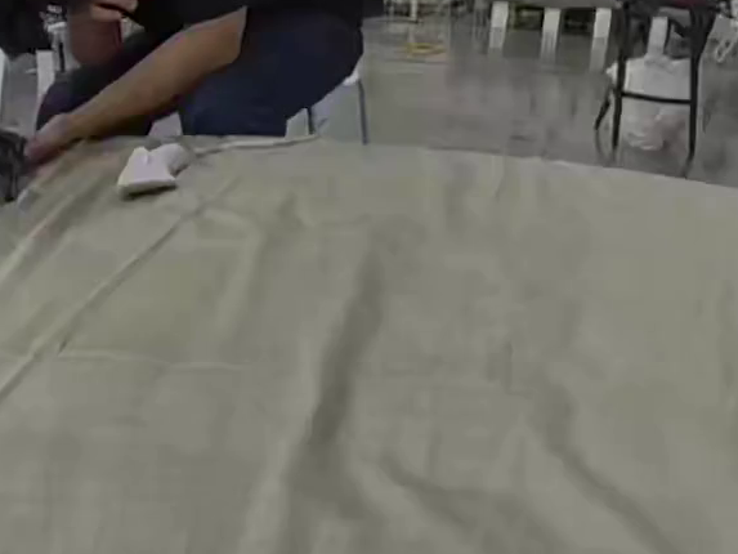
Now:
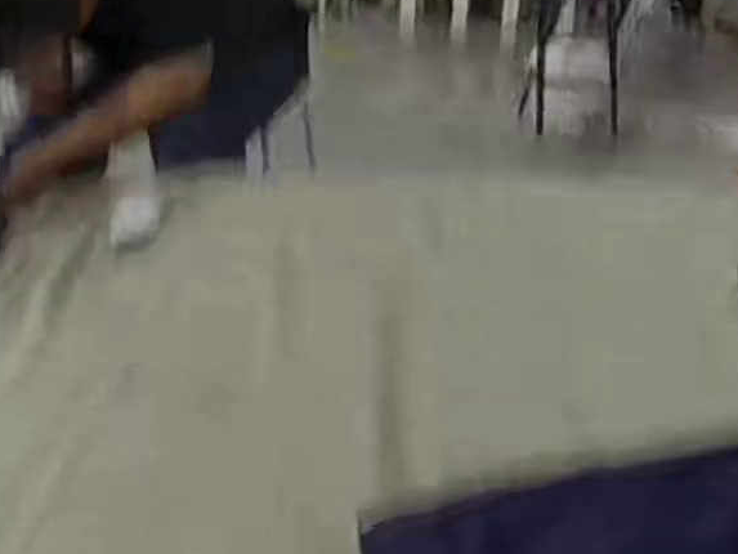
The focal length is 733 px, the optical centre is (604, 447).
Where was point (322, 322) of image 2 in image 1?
[301, 279]
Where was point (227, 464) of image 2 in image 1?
[151, 411]
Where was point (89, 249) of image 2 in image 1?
[96, 195]
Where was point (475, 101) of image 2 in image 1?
[560, 118]
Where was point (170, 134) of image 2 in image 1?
[202, 95]
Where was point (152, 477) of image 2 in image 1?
[72, 417]
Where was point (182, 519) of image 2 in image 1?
[85, 464]
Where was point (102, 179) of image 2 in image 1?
[138, 140]
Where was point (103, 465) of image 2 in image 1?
[30, 401]
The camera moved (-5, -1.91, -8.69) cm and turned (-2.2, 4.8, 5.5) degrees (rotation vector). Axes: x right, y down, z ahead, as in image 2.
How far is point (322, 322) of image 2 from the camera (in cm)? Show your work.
Same point in image 1: (301, 279)
Lens distortion: too large to triangulate
Depth ≈ 58.2 cm
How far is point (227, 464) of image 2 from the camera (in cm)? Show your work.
Same point in image 1: (151, 411)
Lens distortion: too large to triangulate
Depth ≈ 43.7 cm
